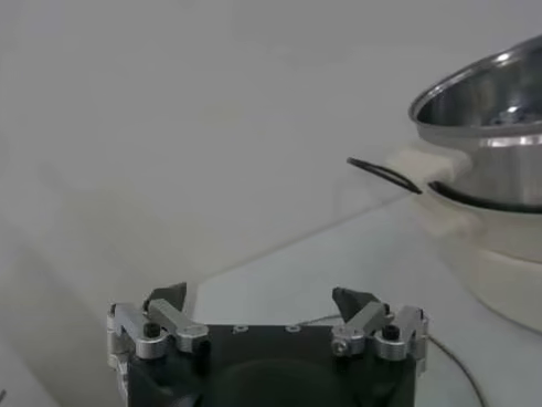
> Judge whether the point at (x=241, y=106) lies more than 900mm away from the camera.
No
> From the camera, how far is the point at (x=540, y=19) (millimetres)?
640mm
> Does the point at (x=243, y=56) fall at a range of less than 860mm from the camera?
Yes
